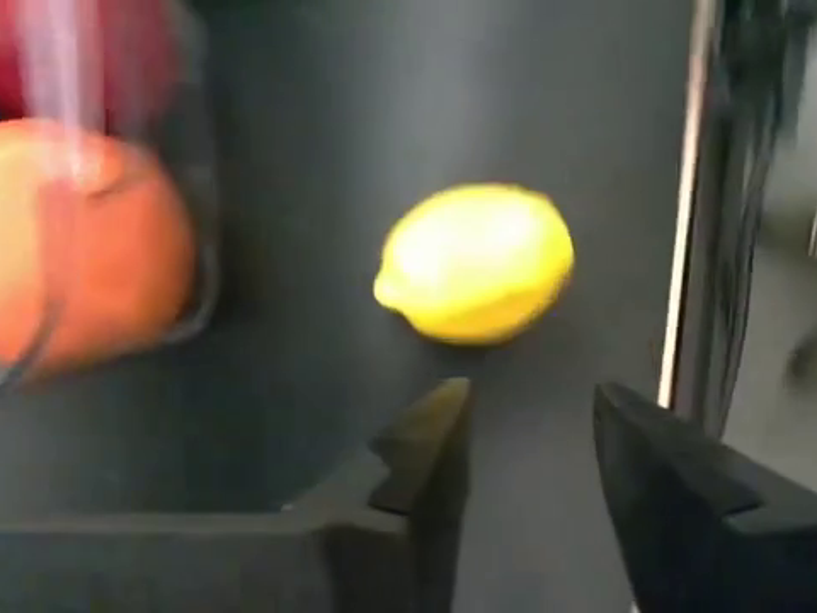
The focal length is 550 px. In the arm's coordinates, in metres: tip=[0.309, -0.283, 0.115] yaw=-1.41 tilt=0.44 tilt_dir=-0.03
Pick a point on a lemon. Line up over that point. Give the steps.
Lemon: pixel (479, 256)
Where the gripper would land: (490, 380)
Offset right in the picture ≈ -0.007 m
Offset up in the picture ≈ 0.044 m
Picture right, in the arm's axes = (cos(yaw), sin(yaw)) = (cos(-1.41), sin(-1.41)) = (0.160, -0.987)
Picture up, in the arm's axes = (-sin(yaw), cos(yaw)) = (0.987, 0.160)
Move = offset right × picture right + offset up × picture up = -0.007 × (0.160, -0.987) + 0.044 × (0.987, 0.160) = (0.042, 0.014) m
New position = tip + move = (0.309, -0.283) + (0.042, 0.014) = (0.351, -0.269) m
Length of the move = √(0.042² + 0.014²) = 0.044 m
Lined up before the move (within 0.02 m)? 0.044 ≥ 0.02, so no
